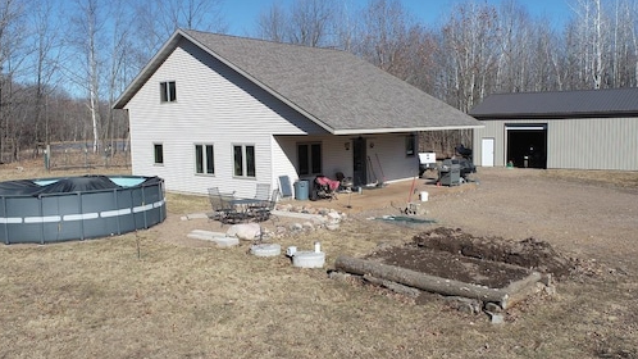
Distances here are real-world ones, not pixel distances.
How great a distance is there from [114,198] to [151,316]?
627cm

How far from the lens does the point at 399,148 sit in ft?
77.7

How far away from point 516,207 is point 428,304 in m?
10.2

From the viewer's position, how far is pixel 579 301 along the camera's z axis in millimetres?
7939

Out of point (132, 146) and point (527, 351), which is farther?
point (132, 146)

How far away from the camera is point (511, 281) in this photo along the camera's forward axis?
8123mm

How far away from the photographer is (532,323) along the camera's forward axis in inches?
280

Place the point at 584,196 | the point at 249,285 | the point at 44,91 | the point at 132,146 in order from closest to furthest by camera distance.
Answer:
the point at 249,285 → the point at 584,196 → the point at 132,146 → the point at 44,91

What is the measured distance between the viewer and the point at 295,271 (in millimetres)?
9965

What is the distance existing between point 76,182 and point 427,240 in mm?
8678

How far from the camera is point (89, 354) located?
662 centimetres

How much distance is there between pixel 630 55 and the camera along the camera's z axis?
159 feet

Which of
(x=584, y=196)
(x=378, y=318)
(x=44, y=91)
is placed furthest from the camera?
(x=44, y=91)

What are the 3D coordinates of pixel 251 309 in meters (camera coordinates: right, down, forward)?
(-0.99, 1.92, 8.01)

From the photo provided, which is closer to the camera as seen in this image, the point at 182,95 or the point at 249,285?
the point at 249,285

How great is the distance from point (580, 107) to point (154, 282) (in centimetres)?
2538

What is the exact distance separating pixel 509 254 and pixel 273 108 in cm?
1059

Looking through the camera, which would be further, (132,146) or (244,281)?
(132,146)

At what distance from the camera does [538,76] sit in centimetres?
5226

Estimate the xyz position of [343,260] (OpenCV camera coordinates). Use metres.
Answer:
(0.44, 1.43, 9.44)

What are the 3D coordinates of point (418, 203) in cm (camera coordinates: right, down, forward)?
(322, 77, 1736)

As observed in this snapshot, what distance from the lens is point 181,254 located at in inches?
449

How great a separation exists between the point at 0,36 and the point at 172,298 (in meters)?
35.7
